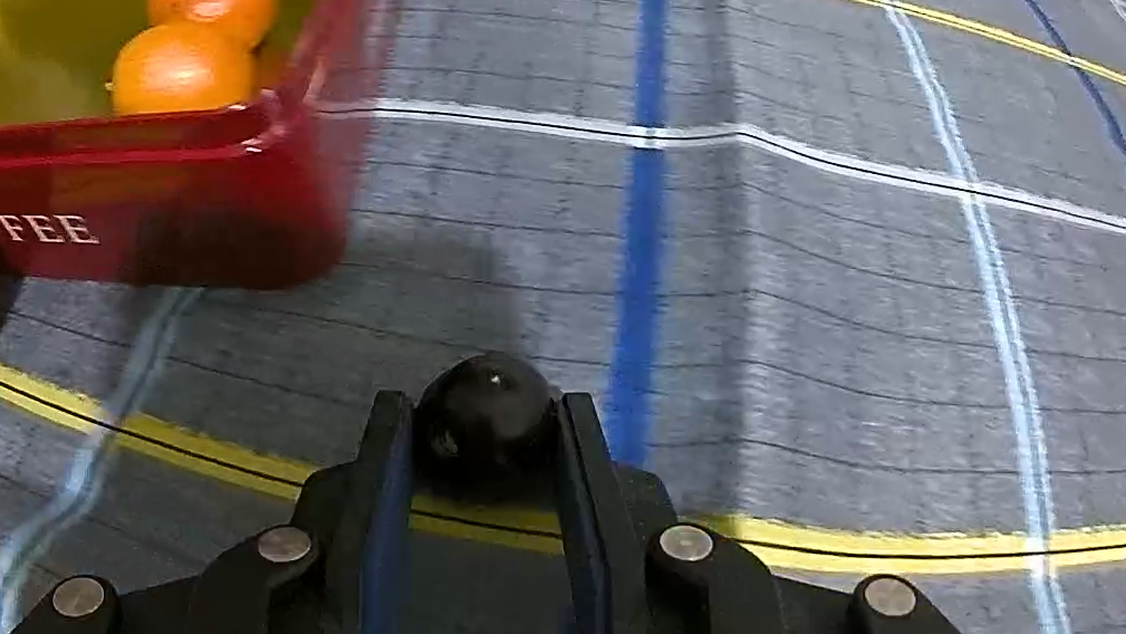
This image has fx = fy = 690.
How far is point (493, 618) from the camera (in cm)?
10.6
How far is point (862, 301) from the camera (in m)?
0.145
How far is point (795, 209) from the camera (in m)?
0.163
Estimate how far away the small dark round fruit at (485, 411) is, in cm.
11.6
